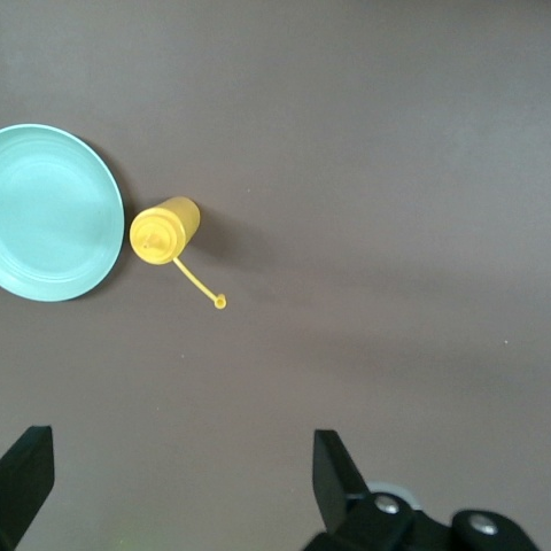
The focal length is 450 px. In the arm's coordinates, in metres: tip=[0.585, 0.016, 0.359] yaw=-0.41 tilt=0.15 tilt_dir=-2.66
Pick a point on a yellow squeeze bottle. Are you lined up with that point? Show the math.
Yellow squeeze bottle: at (163, 229)
Where the gripper would land: (234, 255)
Gap right in the image: about -0.050 m
Gap up in the image: about 0.050 m
Image right, in the arm's axes = (cos(yaw), sin(yaw)) = (cos(-0.41), sin(-0.41)) = (0.917, -0.399)
Image up, in the arm's axes = (-sin(yaw), cos(yaw)) = (0.399, 0.917)
Move = gap right * image right + gap up * image up = -0.050 * (0.917, -0.399) + 0.050 * (0.399, 0.917) = (-0.026, 0.066) m
Goal = tip + move = (0.585, 0.016) + (-0.026, 0.066) = (0.559, 0.082) m
Length of the move = sqrt((-0.026)^2 + 0.066^2) = 0.071 m
Lined up (within 0.02 m)? 0.071 >= 0.02, so no
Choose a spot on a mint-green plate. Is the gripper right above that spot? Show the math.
Mint-green plate: at (38, 200)
Where the gripper would land: (234, 255)
Gap right in the image: about -0.227 m
Gap up in the image: about 0.065 m
Image right, in the arm's axes = (cos(yaw), sin(yaw)) = (cos(-0.41), sin(-0.41)) = (0.917, -0.399)
Image up, in the arm's axes = (-sin(yaw), cos(yaw)) = (0.399, 0.917)
Move = gap right * image right + gap up * image up = -0.227 * (0.917, -0.399) + 0.065 * (0.399, 0.917) = (-0.182, 0.150) m
Goal = tip + move = (0.585, 0.016) + (-0.182, 0.150) = (0.403, 0.166) m
Length of the move = sqrt((-0.182)^2 + 0.150^2) = 0.236 m
Lined up (within 0.02 m)? 0.236 >= 0.02, so no
